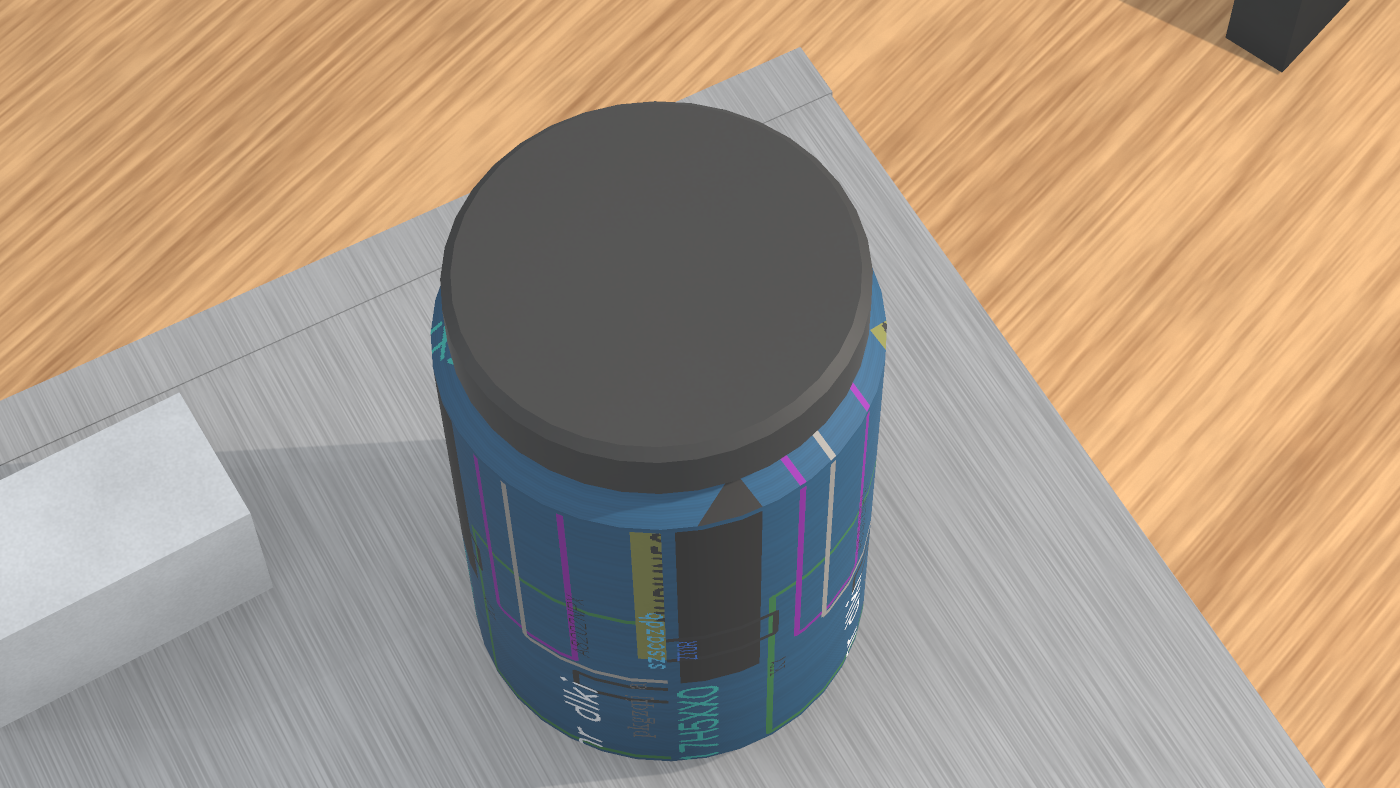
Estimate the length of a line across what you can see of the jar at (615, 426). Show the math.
Actual size ≈ 8.2 cm
Endpoints: (441, 411), (876, 450)
Apparent size = √((876 − 441)² + (450 − 411)²) = 437 px
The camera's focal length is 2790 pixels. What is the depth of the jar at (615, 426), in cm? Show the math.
Depth = focal length × actual size ÷ apparent size = 2790 × 8.2 ÷ 437 = 52.4 cm
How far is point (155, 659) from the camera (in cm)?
60.1
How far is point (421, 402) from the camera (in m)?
0.634
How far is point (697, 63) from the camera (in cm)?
195.4
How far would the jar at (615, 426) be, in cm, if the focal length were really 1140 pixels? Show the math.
Depth = focal length × actual size ÷ apparent size = 1140 × 8.2 ÷ 437 = 21.4 cm
